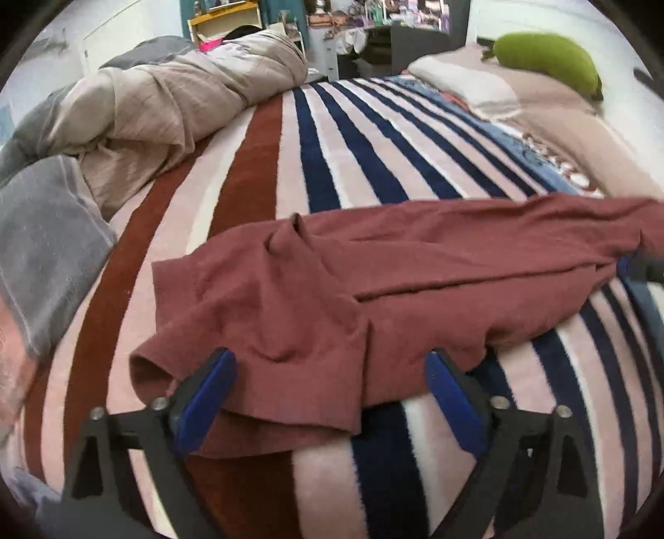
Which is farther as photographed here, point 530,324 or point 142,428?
point 530,324

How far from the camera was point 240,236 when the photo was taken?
205 millimetres

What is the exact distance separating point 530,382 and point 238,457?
184 millimetres

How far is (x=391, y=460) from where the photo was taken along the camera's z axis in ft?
0.345

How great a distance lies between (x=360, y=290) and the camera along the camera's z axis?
0.494ft

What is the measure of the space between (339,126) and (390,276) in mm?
371

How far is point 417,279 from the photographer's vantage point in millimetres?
150

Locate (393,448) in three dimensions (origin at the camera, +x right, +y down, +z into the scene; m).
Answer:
(0.033, 0.089, 0.109)

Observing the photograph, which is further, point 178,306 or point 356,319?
point 178,306

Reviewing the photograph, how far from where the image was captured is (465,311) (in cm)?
13.0

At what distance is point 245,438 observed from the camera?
0.109 metres

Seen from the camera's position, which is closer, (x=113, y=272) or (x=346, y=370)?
(x=346, y=370)

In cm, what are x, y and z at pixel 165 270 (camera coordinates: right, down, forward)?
(-12.9, -0.7, 17.0)

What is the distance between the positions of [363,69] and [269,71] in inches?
56.76

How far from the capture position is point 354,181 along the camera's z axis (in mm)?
271

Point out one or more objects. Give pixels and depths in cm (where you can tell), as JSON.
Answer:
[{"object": "rumpled duvet", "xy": [165, 108], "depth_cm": 27.7}, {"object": "blanket", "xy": [340, 157], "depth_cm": 31.5}, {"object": "pants", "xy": [415, 265], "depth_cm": 16.0}, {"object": "green cushion", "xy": [547, 57]}, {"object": "pinkish pillow", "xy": [581, 120]}]

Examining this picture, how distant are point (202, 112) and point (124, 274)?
0.343m

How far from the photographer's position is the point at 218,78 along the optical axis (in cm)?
38.7
